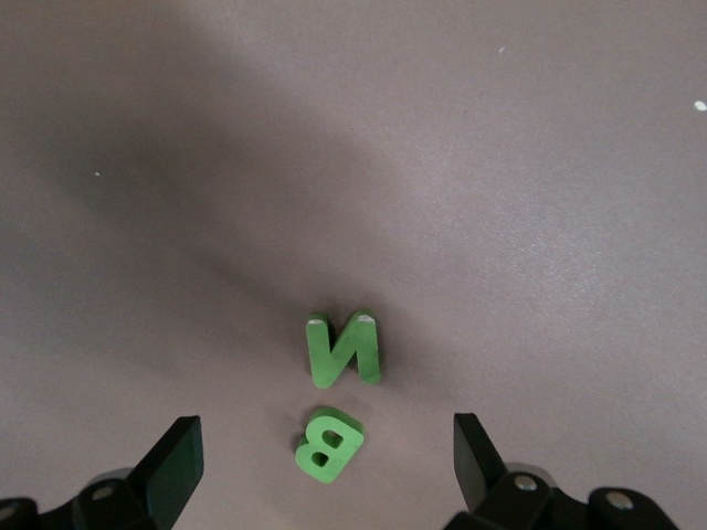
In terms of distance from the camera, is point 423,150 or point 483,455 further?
point 423,150

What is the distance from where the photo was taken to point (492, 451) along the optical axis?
0.120 metres

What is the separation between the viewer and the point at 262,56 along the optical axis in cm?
17.0

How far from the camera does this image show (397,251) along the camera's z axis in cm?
18.3

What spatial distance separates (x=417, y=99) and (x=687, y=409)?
0.185 metres

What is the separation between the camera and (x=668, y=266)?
0.182m

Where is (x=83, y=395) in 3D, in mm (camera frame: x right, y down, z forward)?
(-129, 61, 200)

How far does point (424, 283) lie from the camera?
185 mm

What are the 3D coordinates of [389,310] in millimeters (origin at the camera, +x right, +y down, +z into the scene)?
(15, 19, 188)

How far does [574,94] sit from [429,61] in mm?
60

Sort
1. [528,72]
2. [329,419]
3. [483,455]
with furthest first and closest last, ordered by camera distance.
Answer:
[329,419] → [528,72] → [483,455]

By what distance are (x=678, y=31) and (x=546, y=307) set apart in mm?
119

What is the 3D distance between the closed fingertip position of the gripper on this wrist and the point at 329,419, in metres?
0.028

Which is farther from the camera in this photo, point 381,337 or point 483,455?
point 381,337

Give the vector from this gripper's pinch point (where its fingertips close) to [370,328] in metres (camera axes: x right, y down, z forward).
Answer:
(0.017, -0.034, 0.018)

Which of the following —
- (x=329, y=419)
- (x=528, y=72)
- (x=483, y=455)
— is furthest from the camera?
(x=329, y=419)

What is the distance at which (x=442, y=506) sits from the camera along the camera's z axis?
20.6 centimetres

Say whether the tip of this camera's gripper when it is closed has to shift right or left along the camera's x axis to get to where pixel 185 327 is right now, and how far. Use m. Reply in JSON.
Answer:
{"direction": "left", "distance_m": 0.066}

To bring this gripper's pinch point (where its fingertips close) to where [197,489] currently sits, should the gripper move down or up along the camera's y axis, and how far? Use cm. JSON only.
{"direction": "down", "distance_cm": 5.0}

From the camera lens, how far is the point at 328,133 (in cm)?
17.5

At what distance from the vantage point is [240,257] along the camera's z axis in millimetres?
185

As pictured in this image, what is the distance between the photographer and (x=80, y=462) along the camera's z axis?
0.207 meters

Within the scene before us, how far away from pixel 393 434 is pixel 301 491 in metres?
0.055

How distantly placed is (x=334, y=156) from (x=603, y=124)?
110mm

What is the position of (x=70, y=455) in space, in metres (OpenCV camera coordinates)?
(-0.139, 0.092, 0.206)

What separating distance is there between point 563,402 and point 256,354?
142 mm

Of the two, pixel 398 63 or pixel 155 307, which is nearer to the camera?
pixel 398 63
